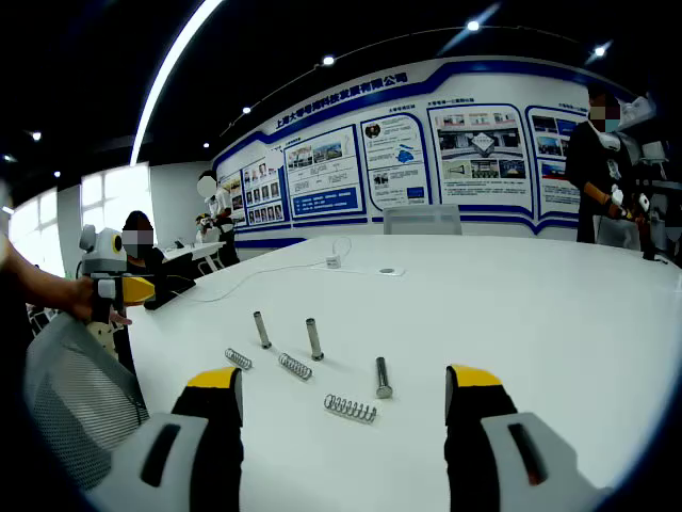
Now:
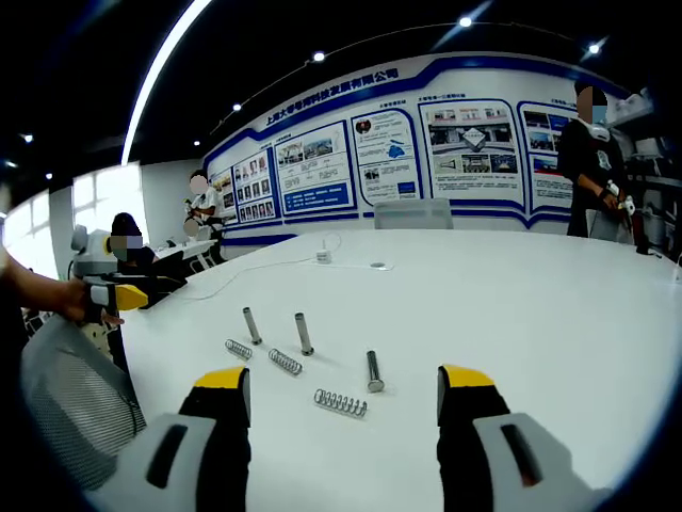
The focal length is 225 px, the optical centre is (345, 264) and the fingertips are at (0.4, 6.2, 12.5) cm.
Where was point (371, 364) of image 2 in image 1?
[380, 370]
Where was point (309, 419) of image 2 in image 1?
[318, 425]
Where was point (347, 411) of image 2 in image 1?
[357, 416]
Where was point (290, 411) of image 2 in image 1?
[299, 416]
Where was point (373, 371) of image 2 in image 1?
[382, 377]
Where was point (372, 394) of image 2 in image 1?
[381, 400]
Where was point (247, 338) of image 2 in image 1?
[257, 342]
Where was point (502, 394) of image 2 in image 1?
[509, 393]
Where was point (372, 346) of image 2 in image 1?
[381, 352]
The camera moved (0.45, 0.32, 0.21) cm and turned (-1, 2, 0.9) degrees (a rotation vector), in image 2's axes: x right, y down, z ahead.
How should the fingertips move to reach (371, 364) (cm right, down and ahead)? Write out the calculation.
Match in image 1: (380, 370)
Lens distortion: small
Corrected for the turn = (380, 370) rotated by (1, -2, -0.9) degrees = (373, 364)
Parallax in x = 373 - 371 = 2 px, too small to triangulate
Estimated depth ≈ 22.5 cm
Right of the camera ≈ 2.9 cm
Down from the camera ≈ 10.7 cm
Offset = (right, down, depth) - fingertips = (2.9, 10.7, 22.5) - (0.4, 6.2, 12.5) = (2.5, 4.5, 10.0) cm
Would the fingertips close on that exact spot? no
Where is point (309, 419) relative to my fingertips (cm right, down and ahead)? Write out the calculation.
Match in image 1: (318, 425)
Lens distortion: too large to triangulate
Estimated depth ≈ 17.4 cm
Right of the camera ≈ -3.3 cm
Down from the camera ≈ 14.7 cm
Offset = (right, down, depth) - fingertips = (-3.3, 14.7, 17.4) - (0.4, 6.2, 12.5) = (-3.7, 8.5, 4.9) cm
Would the fingertips close on that exact spot? no
